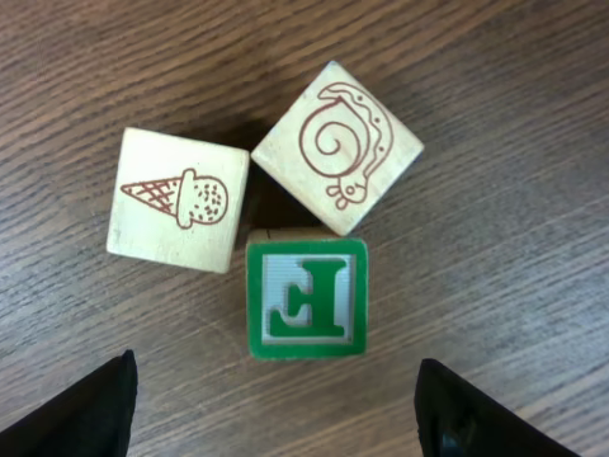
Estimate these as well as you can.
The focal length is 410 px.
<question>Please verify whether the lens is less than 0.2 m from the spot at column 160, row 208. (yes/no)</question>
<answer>Yes</answer>
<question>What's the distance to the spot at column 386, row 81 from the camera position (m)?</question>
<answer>0.127</answer>
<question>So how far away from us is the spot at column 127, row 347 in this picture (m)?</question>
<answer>0.128</answer>
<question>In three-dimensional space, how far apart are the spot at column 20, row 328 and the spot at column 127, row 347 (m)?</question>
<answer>0.034</answer>
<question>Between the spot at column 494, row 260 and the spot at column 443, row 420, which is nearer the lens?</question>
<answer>spot at column 443, row 420</answer>
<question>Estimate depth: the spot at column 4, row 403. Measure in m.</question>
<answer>0.126</answer>
